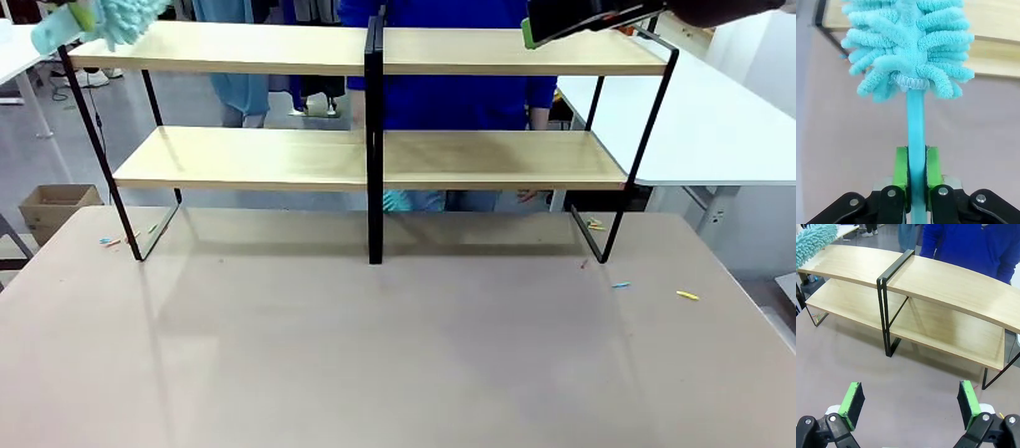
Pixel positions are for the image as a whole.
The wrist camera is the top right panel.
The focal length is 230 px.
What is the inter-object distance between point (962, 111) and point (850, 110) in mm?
278

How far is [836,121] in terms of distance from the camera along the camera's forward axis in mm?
567

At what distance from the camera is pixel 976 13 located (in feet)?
0.723

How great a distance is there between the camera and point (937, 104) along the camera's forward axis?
561 millimetres

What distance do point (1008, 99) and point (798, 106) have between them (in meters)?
1.320

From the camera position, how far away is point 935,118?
0.561 meters

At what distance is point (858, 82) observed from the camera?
1.859 feet

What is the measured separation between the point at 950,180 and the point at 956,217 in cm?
3.2

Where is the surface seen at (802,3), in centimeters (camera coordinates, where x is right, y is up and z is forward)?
(-77.1, 77.3, 143.0)

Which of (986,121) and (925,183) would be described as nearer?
(925,183)

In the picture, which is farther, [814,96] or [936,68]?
[814,96]

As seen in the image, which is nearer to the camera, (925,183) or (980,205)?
(980,205)

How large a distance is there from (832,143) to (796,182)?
1108 millimetres

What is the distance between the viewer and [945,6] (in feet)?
0.360

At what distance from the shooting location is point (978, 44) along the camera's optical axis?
40.0cm

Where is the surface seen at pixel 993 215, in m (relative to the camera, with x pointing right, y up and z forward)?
(0.036, -0.044, 0.087)

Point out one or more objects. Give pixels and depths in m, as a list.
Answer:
- duster (906, 22): 0.105 m

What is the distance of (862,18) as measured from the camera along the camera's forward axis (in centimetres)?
10.4
